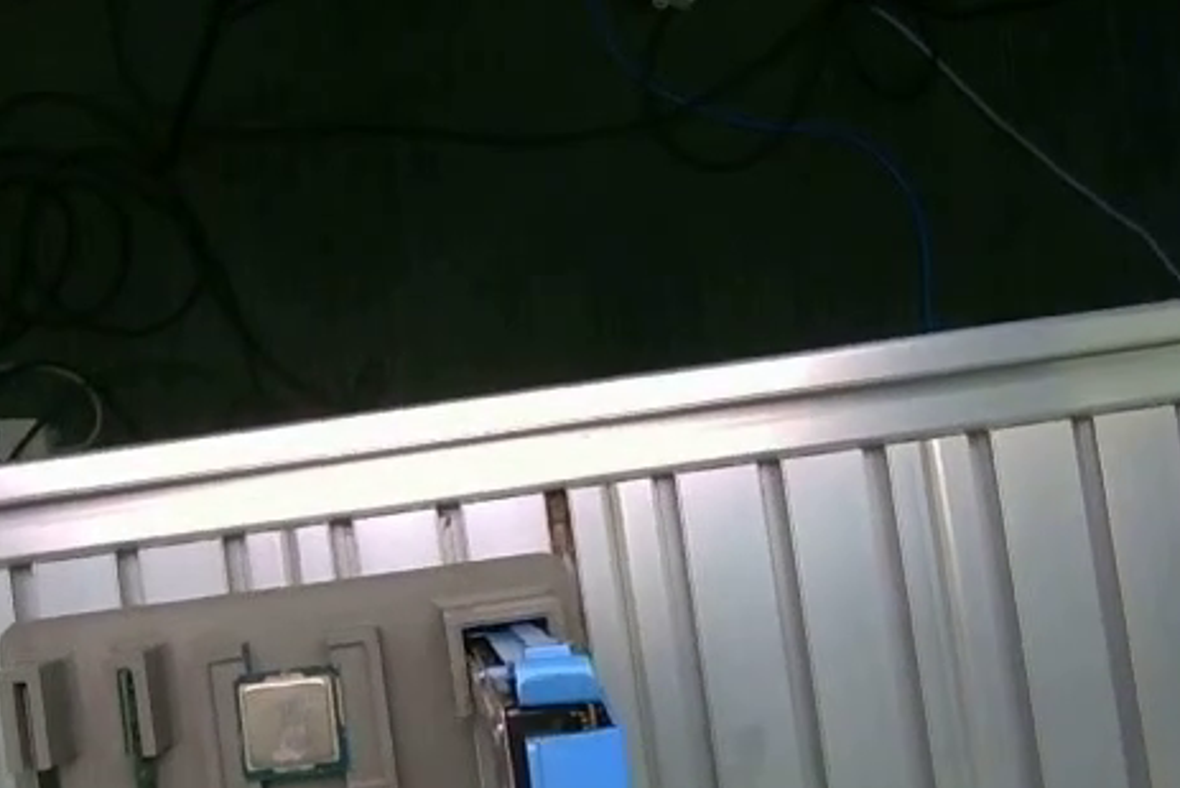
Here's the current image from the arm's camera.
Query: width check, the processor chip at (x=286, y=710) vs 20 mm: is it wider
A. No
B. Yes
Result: B
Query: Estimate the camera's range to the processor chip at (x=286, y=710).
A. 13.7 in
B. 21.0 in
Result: A
